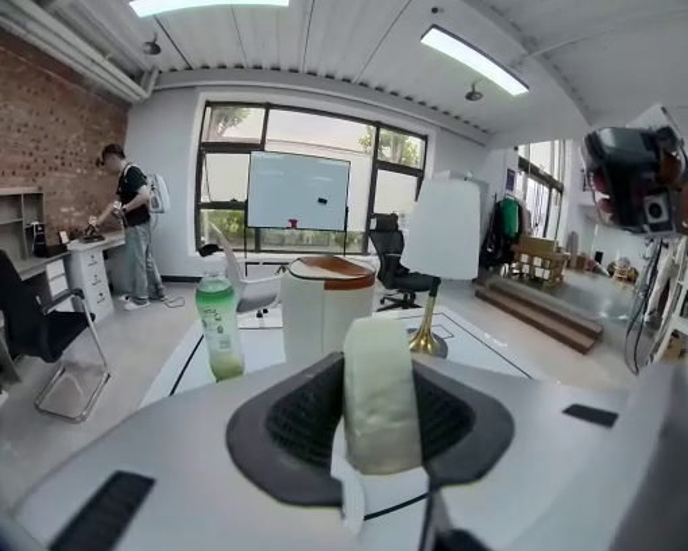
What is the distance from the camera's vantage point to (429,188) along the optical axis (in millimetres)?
327

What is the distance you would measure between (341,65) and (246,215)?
85.49 inches

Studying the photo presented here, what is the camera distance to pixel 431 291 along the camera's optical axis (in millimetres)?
417

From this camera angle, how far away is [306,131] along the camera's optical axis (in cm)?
256.2

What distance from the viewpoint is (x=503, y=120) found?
2.139m

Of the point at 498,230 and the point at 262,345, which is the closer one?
the point at 262,345

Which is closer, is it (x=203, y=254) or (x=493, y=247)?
(x=203, y=254)

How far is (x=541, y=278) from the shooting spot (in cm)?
256.6

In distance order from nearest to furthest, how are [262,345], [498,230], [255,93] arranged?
1. [262,345]
2. [255,93]
3. [498,230]

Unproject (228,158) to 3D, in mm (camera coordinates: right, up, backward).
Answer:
(-1720, 1660, -2502)

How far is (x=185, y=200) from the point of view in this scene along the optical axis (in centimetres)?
225.1

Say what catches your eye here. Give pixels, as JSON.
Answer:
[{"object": "pale food", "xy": [381, 393]}]

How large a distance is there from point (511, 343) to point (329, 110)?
3871 mm

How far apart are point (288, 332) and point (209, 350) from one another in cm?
15.3

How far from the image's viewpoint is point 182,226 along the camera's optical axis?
2.344 meters

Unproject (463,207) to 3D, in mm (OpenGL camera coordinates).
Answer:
(204, 114, -301)

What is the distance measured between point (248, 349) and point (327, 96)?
3.186 meters

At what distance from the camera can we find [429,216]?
328 millimetres
